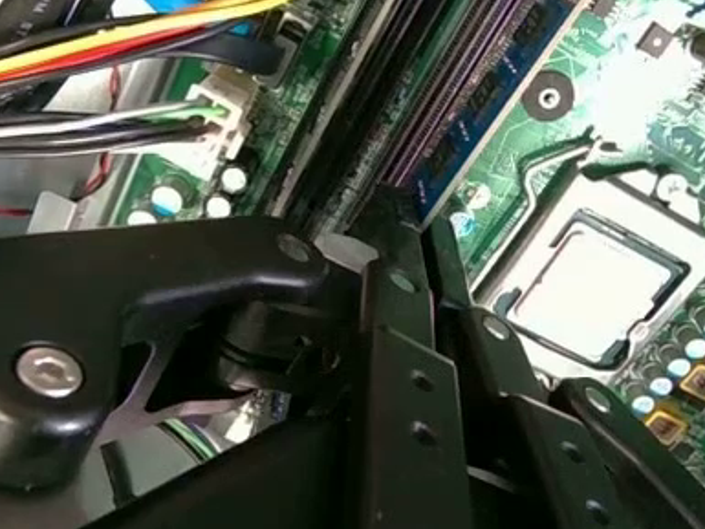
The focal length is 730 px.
Q: Is the point at (372,456) farther from the camera than the point at (68,178)?
A: No
Q: Tell me the distance from the camera to the point at (174,180). Report lengths in inches.
A: About 7.1in
Q: From where the camera stands, is the point at (222,293) or the point at (526,119) closer?
A: The point at (222,293)
Q: Please tell me the depth of the point at (341,22) as seen from the camera. Report lengths in inches.
A: About 6.5in
Q: depth from camera for the point at (37,198)
Report lengths in inches.
A: About 8.1in
